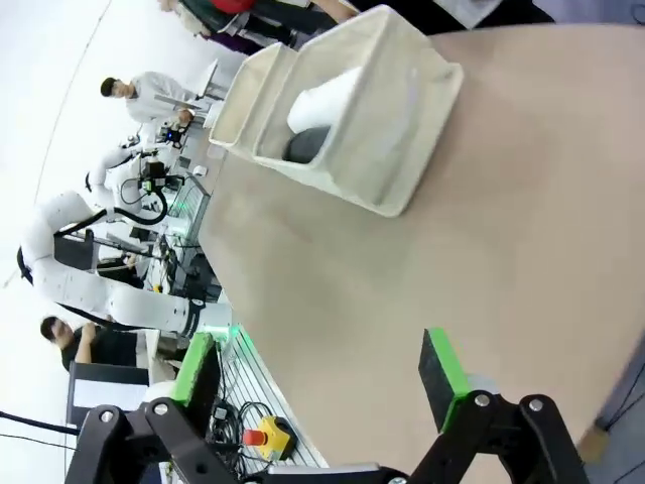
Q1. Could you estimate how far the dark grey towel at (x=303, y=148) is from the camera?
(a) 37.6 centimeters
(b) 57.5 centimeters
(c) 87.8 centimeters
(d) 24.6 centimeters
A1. b

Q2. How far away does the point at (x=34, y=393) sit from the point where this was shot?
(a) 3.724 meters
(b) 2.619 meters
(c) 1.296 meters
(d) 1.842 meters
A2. b

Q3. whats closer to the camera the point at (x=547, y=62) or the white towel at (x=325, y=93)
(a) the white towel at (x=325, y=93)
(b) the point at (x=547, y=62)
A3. b

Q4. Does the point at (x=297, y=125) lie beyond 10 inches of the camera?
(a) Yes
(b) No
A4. a

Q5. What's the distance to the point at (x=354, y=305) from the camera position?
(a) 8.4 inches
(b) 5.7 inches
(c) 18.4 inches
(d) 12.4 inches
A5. c

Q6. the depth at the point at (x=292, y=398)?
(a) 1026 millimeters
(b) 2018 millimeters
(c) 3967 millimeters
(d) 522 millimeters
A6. d

